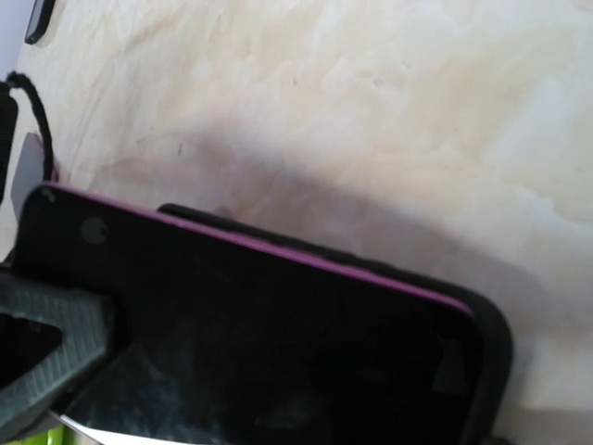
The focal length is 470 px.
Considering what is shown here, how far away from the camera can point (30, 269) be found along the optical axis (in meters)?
0.139

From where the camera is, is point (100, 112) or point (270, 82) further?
point (100, 112)

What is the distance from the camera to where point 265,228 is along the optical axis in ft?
0.524

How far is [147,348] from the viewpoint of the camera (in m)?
0.120

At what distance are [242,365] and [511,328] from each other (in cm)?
6.2

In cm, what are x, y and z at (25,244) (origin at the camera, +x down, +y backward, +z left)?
(0.7, -14.1, 8.6)

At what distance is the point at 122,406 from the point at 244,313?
1.89 inches

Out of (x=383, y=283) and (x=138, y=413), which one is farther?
(x=138, y=413)

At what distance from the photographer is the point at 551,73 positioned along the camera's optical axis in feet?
0.317

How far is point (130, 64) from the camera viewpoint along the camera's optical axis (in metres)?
0.274

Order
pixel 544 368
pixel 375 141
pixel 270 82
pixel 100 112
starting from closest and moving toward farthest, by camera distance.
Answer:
1. pixel 544 368
2. pixel 375 141
3. pixel 270 82
4. pixel 100 112

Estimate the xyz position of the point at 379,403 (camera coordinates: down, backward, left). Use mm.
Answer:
(38, -96, -19)

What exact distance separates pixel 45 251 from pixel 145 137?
0.383ft

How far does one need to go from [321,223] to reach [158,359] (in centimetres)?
6.1

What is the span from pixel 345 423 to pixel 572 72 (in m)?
0.092

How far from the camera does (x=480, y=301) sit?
0.098 meters

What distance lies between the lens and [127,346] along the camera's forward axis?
0.123 m

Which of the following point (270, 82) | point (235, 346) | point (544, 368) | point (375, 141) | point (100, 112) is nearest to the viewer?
point (544, 368)

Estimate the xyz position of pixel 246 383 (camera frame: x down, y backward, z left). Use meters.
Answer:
(0.038, -0.109, 0.011)

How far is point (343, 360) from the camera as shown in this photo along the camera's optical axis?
0.100 meters

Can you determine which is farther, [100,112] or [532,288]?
[100,112]

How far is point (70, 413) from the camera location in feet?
0.422

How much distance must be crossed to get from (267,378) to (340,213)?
0.053 metres
